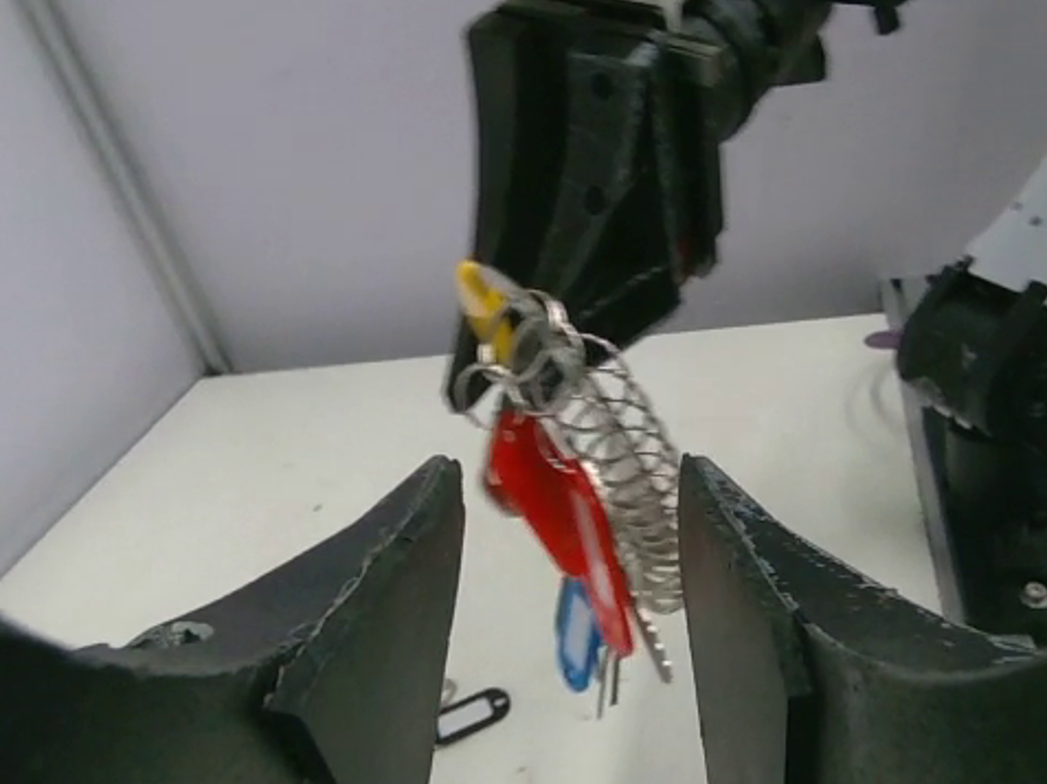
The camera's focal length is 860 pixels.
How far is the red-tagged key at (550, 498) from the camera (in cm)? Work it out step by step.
Real size ~ 5.4 cm
Edges: (495, 427), (631, 602)
Size in the image = sqrt((631 - 495)**2 + (602 - 427)**2) = 222 px
Distance = focal length * real size / size in the image = 860 * 5.4 / 222 = 20.9 cm
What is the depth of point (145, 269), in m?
0.901
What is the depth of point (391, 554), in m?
0.097
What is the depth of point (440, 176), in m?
0.804
